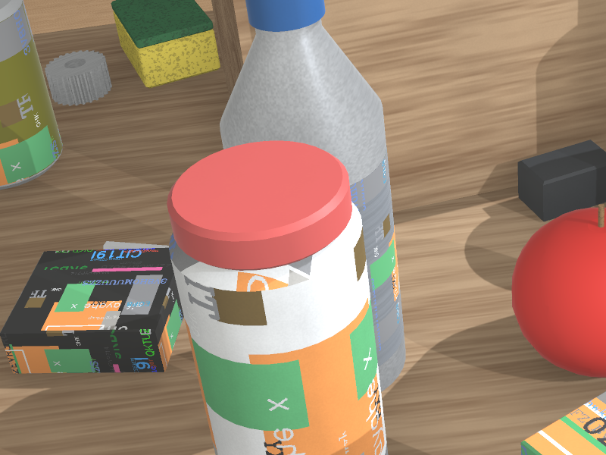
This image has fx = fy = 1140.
Prompt: Estimate how far from the lens the box at pixel [95, 313] is. No need to be exact. Spell it out.
Response: fifty-four centimetres

Prompt: Estimate how far from the lens the gear at pixel [78, 77] is. No need to be exact. Spell it out.
Response: seventy-eight centimetres

Prompt: Estimate how far from the lens the jar at pixel [277, 302] is. No need to be exact. Spell it out.
Response: thirty-seven centimetres

